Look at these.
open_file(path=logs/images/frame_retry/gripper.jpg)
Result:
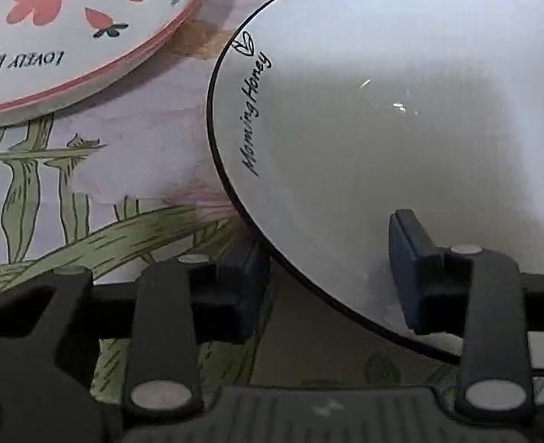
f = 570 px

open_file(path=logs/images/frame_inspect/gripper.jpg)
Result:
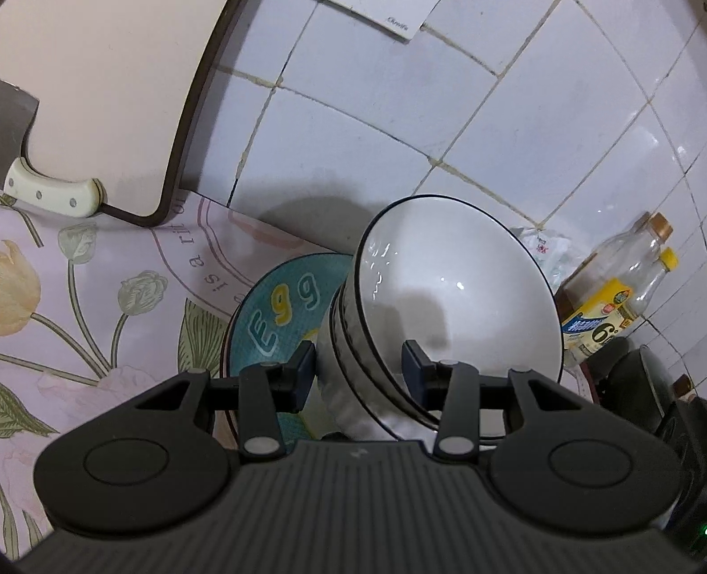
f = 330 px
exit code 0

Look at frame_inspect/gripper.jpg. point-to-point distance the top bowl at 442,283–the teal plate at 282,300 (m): 0.102
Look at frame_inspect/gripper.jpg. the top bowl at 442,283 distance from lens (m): 0.184
